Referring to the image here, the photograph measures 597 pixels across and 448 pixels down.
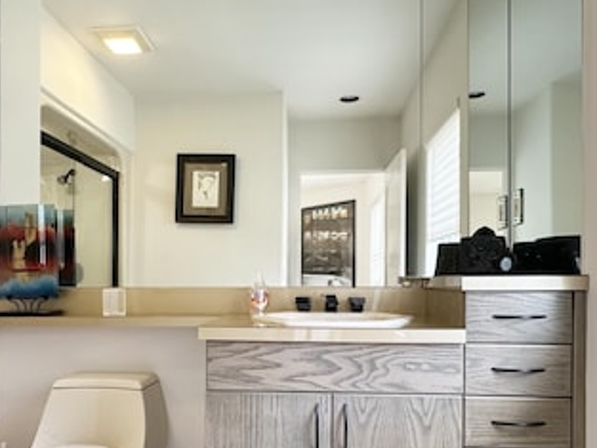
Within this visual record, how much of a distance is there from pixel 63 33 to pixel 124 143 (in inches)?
22.3

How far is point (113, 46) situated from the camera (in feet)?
7.50

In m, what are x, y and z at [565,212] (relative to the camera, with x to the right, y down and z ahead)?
(0.85, -0.02, 1.65)

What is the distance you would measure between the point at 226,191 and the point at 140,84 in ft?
1.99

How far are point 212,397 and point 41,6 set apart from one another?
1.89 m

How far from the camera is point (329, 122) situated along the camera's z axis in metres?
2.20

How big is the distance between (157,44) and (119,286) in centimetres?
107

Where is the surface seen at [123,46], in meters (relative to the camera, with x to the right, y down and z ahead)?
(-0.78, -0.76, 2.28)

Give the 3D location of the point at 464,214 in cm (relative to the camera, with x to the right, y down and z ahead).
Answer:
(67, -2, 207)

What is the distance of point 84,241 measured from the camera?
2.20 meters

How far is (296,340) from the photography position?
1494 millimetres

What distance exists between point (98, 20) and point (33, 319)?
1322mm

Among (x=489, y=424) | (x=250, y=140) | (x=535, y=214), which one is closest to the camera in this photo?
(x=489, y=424)

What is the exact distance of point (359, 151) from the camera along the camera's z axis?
7.10 ft

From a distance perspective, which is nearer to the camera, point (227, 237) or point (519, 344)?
point (519, 344)

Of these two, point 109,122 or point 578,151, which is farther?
point 109,122

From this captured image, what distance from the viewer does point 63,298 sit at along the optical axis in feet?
7.12

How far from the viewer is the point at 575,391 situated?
1443 millimetres

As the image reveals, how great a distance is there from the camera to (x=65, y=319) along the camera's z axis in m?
1.95

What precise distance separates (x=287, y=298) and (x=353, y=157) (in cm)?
66

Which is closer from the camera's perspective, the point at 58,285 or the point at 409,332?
the point at 409,332

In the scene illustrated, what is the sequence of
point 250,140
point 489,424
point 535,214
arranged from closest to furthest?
point 489,424
point 535,214
point 250,140

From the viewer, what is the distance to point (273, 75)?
225 cm
